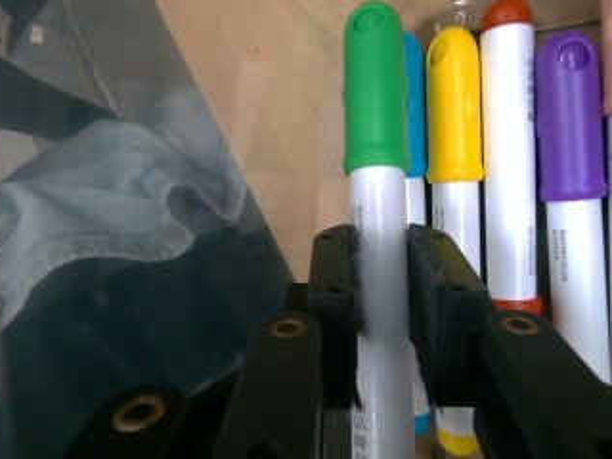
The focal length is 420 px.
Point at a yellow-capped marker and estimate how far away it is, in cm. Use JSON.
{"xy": [456, 106], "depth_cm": 12.3}
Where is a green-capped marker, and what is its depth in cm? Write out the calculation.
Pixel: (375, 98)
Opposite edges: (345, 87), (408, 87)
Apparent span = 408 - 345 = 63 px
Actual span ≈ 1.6 cm
Distance = focal length · actual span / apparent span = 420 · 1.6 / 63 = 10.7 cm
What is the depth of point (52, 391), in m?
0.195
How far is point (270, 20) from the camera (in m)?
0.165
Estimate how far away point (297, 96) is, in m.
0.164
